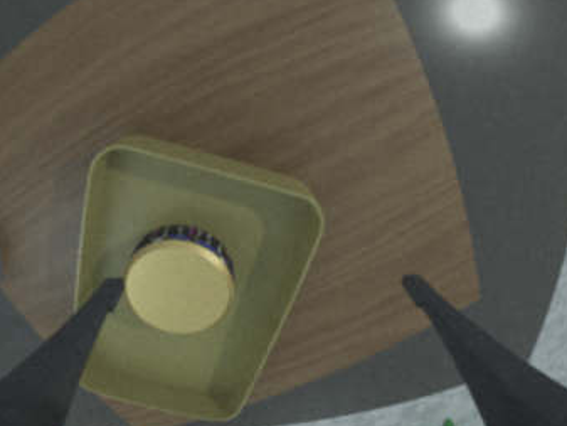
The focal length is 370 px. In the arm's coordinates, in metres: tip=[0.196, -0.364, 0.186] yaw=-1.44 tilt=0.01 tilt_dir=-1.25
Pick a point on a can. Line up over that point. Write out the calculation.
Can: pixel (180, 280)
Going straight down, the gripper lands at: (249, 170)
Error right in the image ≈ -0.051 m
Error up in the image ≈ -0.072 m
Image right, in the arm's axes = (cos(yaw), sin(yaw)) = (cos(-1.44), sin(-1.44)) = (0.130, -0.991)
Image up, in the arm's axes = (-sin(yaw), cos(yaw)) = (0.991, 0.130)
Move = error right × image right + error up × image up = -0.051 × (0.130, -0.991) + (-0.072) × (0.991, 0.130) = (-0.078, 0.041) m
Goal = tip + move = (0.196, -0.364) + (-0.078, 0.041) = (0.118, -0.323) m
Distance to move = √((-0.078)² + 0.041²) = 0.088 m
Lined up before moving (within 0.02 m)? 0.088 ≥ 0.02, so no
